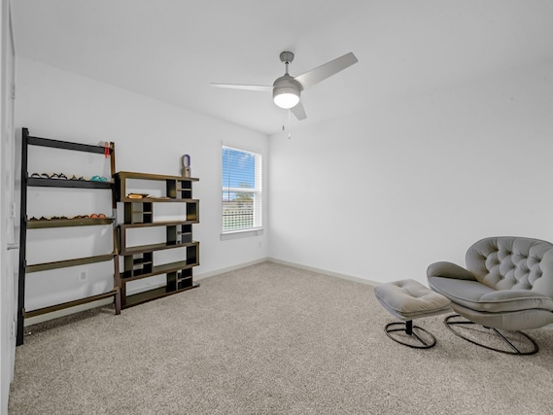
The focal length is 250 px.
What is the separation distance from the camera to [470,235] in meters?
2.89

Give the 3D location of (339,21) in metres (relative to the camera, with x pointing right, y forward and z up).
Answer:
(0.49, 1.93, 1.46)

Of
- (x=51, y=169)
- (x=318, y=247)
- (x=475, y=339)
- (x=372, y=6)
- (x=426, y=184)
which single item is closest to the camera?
(x=372, y=6)

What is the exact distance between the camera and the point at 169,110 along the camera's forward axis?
3.56 metres

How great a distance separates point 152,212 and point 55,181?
3.21 feet

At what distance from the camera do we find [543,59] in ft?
7.94

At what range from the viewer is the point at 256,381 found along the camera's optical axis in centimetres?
169

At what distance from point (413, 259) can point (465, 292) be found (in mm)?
1200

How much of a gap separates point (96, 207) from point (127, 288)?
109cm

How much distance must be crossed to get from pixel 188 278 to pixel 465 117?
4.10 meters

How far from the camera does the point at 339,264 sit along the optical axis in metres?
4.07

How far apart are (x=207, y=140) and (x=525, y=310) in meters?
4.16

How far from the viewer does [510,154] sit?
104 inches

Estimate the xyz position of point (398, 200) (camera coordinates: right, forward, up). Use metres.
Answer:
(1.71, 3.44, 0.09)

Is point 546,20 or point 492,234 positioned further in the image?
point 492,234

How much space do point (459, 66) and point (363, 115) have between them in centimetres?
132

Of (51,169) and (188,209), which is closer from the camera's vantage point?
(51,169)

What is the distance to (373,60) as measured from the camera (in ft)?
8.09

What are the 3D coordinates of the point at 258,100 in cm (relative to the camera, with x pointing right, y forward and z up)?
(-26, 337, 147)

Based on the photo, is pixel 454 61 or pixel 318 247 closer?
pixel 454 61

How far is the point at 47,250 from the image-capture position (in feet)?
8.33

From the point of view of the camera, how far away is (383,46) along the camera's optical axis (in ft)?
7.32

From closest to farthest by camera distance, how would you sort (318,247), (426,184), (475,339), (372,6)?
(372,6) → (475,339) → (426,184) → (318,247)
